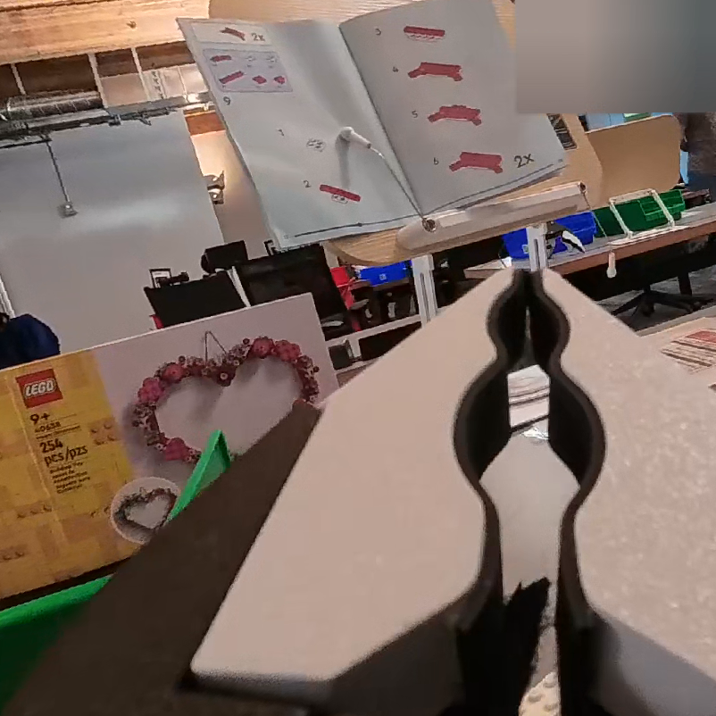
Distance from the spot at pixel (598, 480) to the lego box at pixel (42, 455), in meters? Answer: 0.486 m
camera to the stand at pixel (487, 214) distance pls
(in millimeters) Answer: 555 mm
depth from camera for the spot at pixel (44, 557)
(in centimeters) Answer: 52.3 cm
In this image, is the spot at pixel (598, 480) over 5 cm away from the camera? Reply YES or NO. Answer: YES
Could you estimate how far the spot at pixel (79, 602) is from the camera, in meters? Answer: 0.345 m
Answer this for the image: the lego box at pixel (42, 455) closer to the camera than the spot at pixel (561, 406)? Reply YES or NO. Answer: NO
